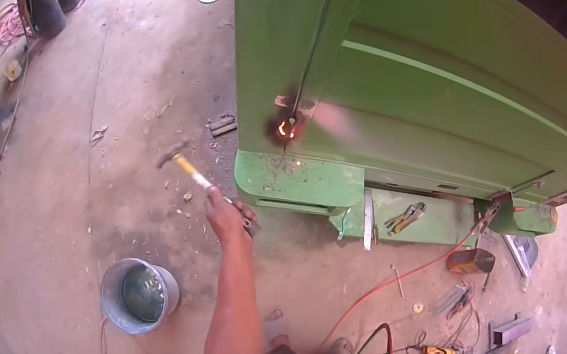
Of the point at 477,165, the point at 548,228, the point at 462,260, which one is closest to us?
the point at 477,165

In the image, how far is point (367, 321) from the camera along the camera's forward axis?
1.309 meters

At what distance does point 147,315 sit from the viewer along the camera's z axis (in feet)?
3.751

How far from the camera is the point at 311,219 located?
4.701 ft

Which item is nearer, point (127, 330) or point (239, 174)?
point (239, 174)

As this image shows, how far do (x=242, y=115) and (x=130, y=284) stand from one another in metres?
1.015

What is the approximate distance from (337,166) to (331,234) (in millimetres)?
698

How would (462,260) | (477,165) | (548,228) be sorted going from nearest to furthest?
(477,165)
(548,228)
(462,260)

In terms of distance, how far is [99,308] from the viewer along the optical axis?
1175 millimetres

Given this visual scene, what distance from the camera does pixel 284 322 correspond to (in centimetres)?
128.3

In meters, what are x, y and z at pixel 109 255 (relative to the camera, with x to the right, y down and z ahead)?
(-0.918, 0.393, 1.293)

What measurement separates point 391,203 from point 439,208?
0.785 ft

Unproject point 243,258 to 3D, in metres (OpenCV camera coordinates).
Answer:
(-0.067, 0.135, 0.472)

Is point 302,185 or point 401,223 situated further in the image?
point 401,223

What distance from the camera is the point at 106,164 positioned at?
1428 millimetres

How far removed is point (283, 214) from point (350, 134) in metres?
0.825

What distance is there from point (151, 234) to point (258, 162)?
0.849 metres

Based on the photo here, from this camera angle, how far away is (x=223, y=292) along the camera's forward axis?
17.67 inches

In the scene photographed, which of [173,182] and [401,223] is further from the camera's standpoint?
[173,182]

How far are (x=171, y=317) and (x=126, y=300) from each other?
233 mm

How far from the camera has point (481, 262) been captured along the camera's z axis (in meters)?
1.235

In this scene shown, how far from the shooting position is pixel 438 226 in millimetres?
1103

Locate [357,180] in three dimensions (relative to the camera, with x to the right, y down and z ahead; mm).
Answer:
(225, 10, 865)
